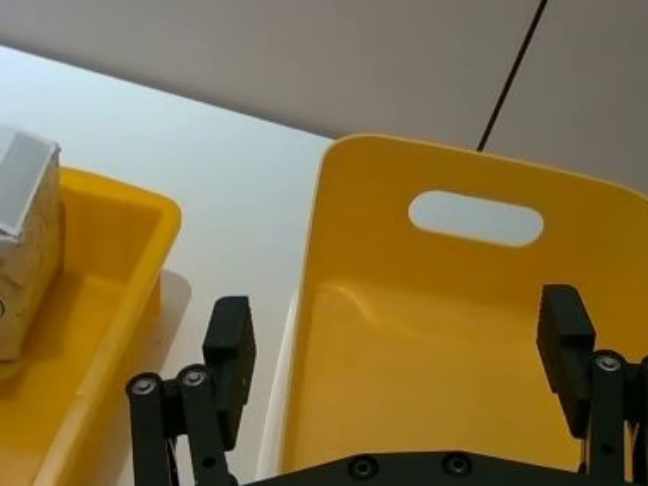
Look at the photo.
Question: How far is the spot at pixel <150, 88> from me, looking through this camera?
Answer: ~54.7 cm.

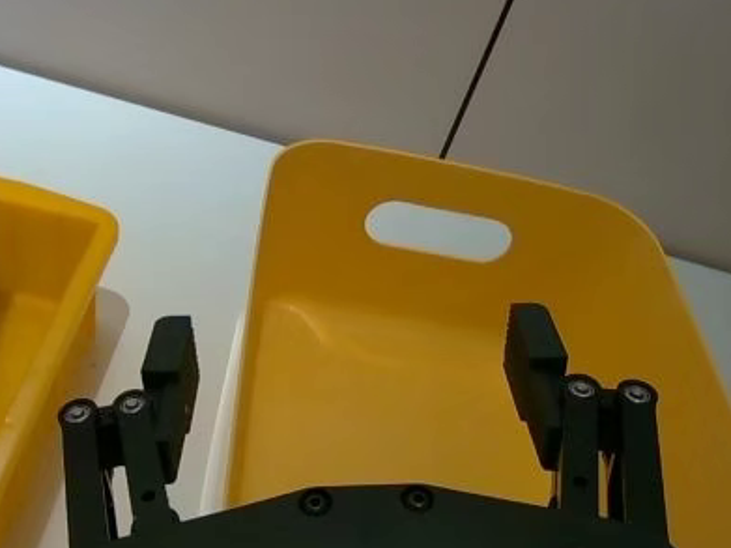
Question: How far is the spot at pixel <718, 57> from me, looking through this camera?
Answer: ~46.9 cm.

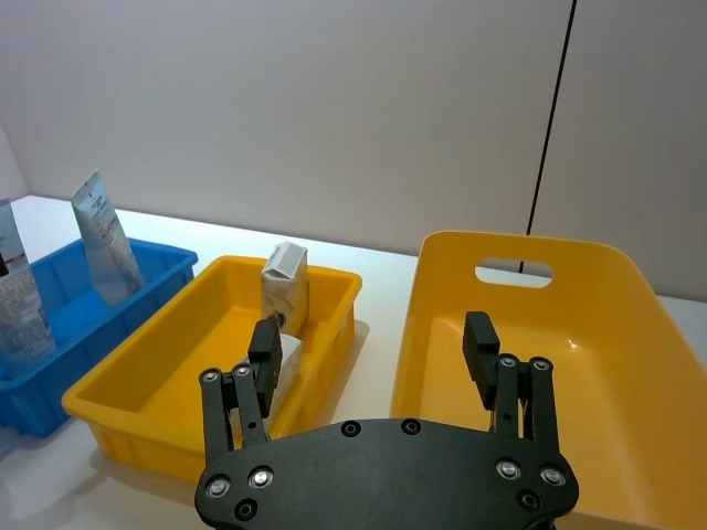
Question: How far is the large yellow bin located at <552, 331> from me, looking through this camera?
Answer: ~48.9 cm.

